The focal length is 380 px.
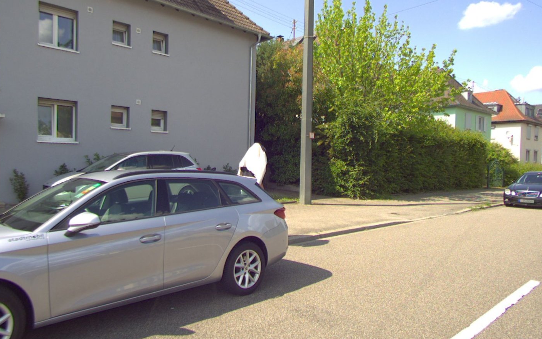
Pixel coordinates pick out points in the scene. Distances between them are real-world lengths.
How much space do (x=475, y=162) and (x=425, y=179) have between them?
234 inches

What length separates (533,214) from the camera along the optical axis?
13444 millimetres

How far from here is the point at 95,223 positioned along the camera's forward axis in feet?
15.4

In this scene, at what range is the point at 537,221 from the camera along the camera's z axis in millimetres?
11397

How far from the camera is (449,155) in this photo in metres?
21.8

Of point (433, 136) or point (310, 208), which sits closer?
point (310, 208)

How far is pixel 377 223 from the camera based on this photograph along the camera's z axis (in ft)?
33.1

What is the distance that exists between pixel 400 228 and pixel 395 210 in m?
3.83

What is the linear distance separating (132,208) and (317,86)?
1340 centimetres

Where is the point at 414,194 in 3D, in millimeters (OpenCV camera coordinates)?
(6643, 1147, 18586)

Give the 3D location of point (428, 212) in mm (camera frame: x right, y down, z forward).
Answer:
(5243, 1370, 13344)

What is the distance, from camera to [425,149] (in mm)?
20711

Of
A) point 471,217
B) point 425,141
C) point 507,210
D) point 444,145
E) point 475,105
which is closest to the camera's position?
point 471,217

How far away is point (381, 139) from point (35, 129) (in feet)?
43.8

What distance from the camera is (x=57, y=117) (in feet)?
37.5

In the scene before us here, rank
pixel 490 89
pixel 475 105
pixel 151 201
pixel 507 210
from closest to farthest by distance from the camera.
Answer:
pixel 151 201 < pixel 507 210 < pixel 475 105 < pixel 490 89

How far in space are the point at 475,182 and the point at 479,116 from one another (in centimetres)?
1865

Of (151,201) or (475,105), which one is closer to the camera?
(151,201)

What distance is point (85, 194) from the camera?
131 inches

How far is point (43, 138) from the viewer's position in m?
11.2

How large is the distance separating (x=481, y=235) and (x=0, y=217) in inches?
363

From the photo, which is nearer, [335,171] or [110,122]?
[110,122]

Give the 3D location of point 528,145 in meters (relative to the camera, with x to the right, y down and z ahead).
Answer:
(32.16, -2.84, 51.16)
